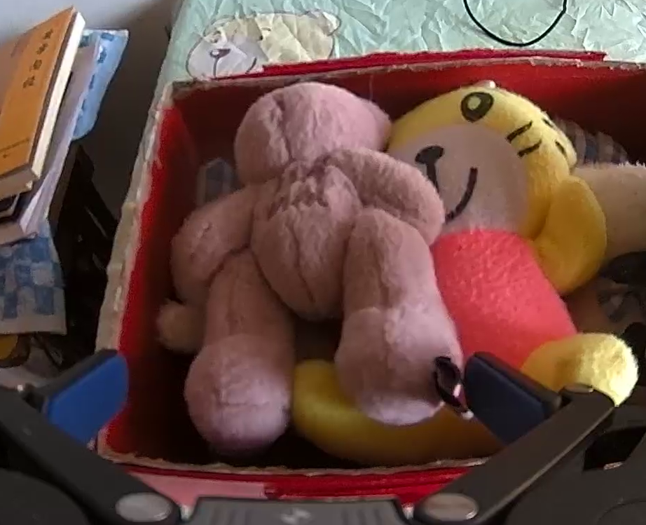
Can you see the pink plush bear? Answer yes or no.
Yes.
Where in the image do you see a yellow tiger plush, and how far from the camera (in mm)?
[501, 198], 195 millimeters
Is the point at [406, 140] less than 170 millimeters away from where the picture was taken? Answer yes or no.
No.
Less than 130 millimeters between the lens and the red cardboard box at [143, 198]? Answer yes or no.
No.
